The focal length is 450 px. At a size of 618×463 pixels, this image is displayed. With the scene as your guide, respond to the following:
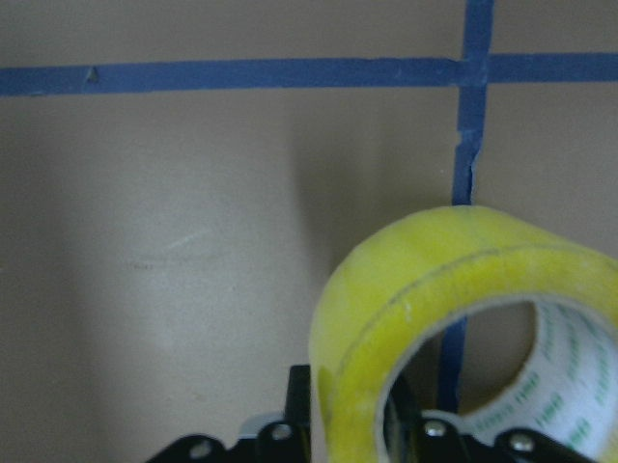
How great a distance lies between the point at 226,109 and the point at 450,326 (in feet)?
0.410

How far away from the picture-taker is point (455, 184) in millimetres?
172

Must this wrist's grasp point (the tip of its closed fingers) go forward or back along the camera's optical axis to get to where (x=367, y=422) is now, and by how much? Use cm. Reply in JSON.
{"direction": "back", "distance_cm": 2.5}

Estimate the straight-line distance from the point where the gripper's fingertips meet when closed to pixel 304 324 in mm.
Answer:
36

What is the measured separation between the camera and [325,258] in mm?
180

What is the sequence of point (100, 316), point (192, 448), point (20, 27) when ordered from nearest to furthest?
point (192, 448)
point (20, 27)
point (100, 316)

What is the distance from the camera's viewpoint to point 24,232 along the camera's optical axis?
0.586 feet

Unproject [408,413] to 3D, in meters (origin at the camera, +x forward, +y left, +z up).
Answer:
(0.124, -0.027, -0.050)

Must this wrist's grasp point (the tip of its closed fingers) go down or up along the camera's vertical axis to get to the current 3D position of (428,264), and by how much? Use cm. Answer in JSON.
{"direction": "up", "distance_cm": 4.8}

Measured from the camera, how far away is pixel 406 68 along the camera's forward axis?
16.1 cm

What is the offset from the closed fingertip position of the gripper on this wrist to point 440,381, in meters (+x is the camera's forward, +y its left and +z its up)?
(0.034, -0.044, -0.007)

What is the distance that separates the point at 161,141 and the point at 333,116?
65 mm

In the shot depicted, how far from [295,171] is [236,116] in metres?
0.030

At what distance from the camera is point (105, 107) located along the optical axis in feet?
0.543

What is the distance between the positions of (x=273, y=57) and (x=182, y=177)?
0.056 m

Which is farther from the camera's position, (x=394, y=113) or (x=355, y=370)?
(x=394, y=113)

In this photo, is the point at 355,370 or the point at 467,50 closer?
the point at 355,370

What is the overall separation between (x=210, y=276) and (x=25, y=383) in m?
0.099

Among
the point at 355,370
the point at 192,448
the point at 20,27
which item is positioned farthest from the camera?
the point at 20,27

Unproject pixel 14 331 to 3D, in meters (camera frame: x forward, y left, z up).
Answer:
(0.190, 0.126, -0.042)

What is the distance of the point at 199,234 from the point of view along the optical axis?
0.178 meters

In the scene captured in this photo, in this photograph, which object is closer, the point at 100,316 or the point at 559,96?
the point at 559,96

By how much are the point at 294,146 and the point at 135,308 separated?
94mm

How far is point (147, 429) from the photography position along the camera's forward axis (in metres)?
0.203

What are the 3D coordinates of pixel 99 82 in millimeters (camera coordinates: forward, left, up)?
(163, 77, 55)

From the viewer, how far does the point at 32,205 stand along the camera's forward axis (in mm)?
176

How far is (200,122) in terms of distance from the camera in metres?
0.166
